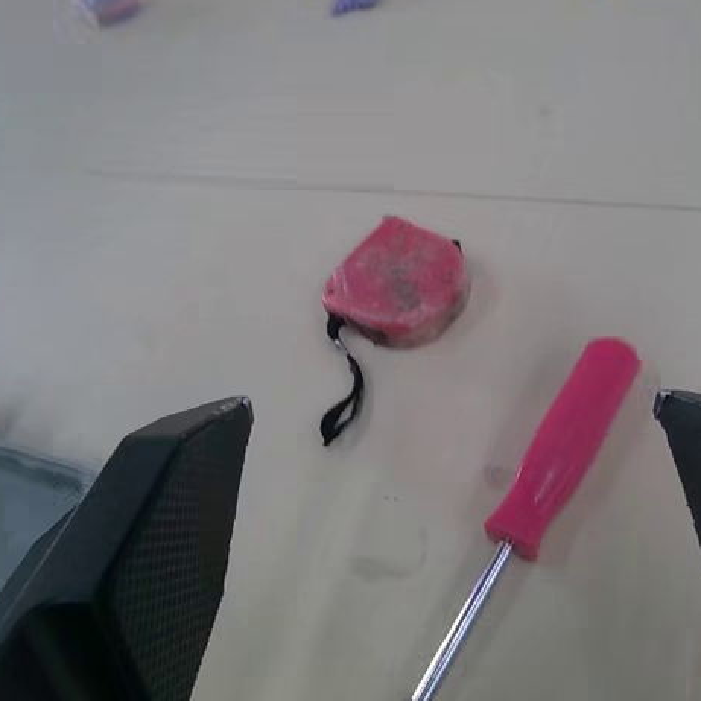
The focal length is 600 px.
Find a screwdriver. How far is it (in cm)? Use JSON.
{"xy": [570, 432], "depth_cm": 20.5}
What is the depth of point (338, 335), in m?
0.27
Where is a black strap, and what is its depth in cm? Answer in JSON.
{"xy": [330, 428], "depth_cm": 24.1}
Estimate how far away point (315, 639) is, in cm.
19.6
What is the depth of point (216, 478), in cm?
8.5
